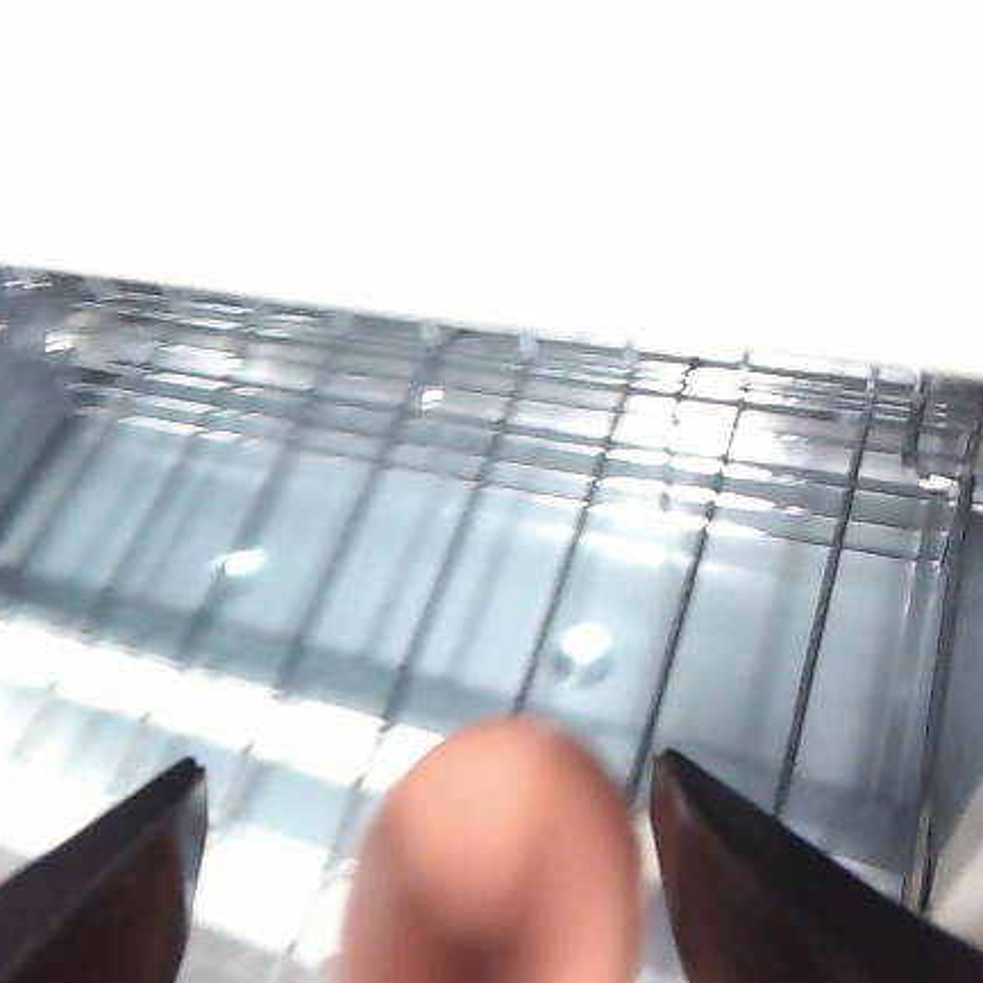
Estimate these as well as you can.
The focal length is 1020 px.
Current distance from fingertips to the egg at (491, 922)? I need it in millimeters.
19 millimeters
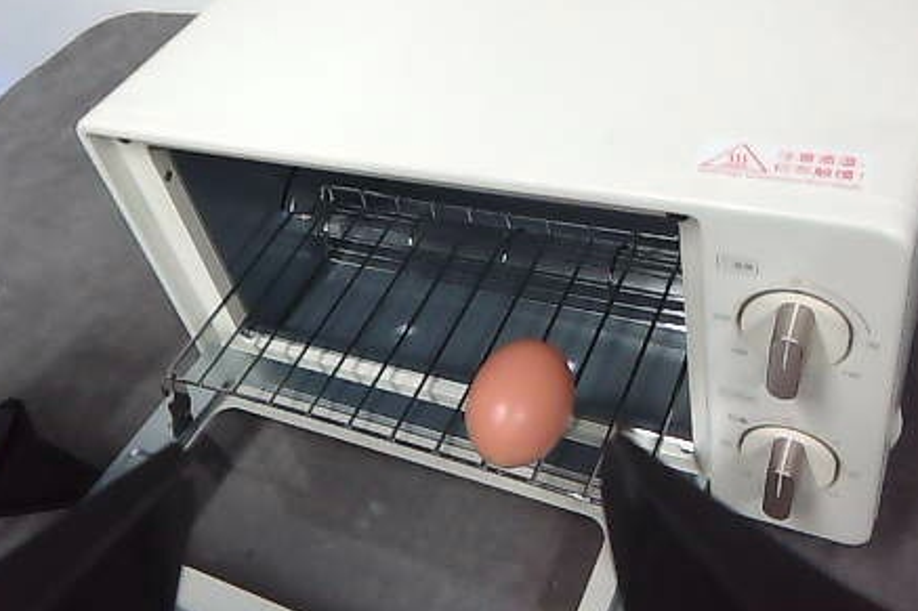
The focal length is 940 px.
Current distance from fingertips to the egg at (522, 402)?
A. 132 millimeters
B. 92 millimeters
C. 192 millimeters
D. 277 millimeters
D
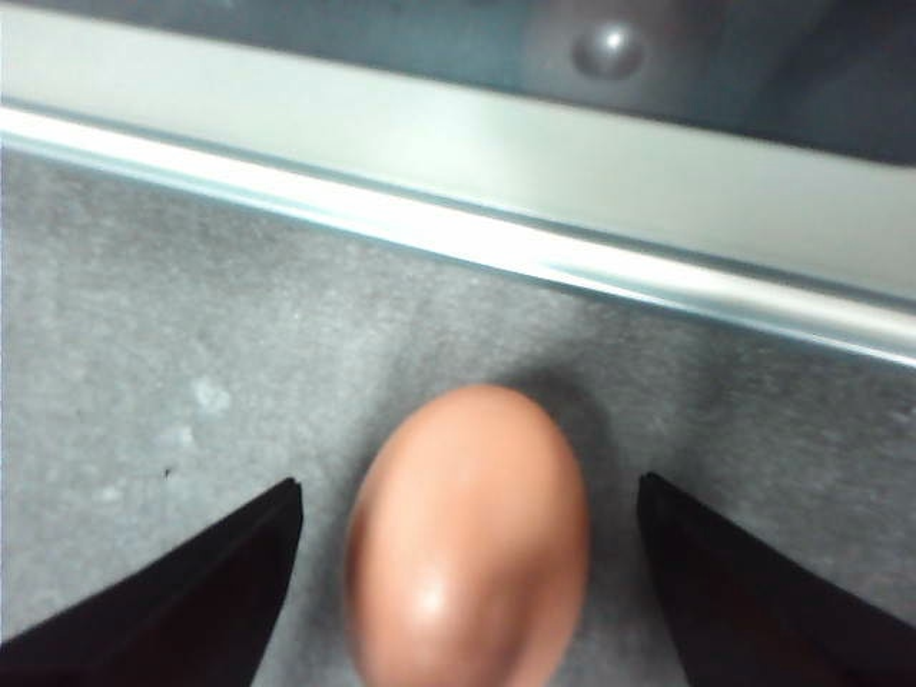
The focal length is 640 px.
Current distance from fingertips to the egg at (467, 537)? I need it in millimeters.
19 millimeters
